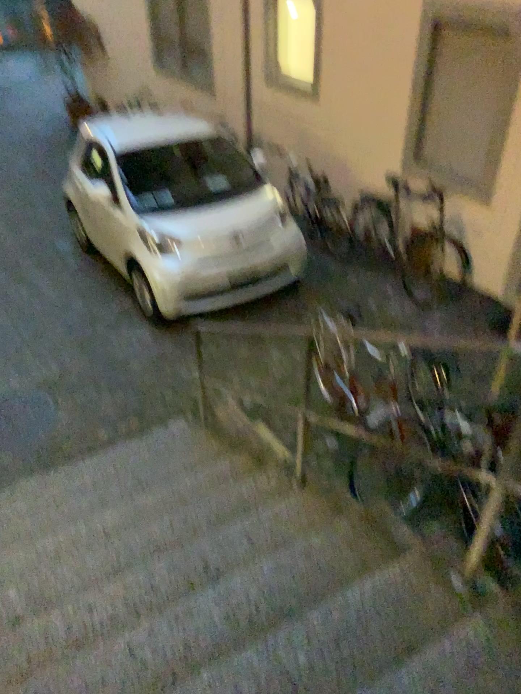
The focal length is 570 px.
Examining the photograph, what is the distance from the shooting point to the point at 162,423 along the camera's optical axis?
442cm

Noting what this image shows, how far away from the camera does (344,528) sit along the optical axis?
239 cm

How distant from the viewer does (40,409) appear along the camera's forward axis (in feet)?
15.3

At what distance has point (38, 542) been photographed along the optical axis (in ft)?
9.77

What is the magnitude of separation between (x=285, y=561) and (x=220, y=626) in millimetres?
377

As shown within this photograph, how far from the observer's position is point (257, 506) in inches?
108

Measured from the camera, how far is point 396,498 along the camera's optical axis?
143 inches

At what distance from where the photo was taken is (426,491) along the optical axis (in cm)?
367

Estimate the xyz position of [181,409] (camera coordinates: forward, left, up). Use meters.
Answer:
(4.55, 0.62, -0.56)

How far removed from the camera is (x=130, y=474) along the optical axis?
3.64 metres

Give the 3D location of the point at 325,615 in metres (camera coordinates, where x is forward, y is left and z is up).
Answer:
(1.76, -0.20, -0.85)

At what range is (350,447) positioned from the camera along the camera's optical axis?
4.05 m

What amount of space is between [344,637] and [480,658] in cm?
38

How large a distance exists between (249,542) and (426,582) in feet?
2.78

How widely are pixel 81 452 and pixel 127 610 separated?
2200mm

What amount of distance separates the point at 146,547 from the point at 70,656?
0.67m

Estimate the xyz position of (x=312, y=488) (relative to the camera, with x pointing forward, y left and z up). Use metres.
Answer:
(3.69, -0.34, -0.96)
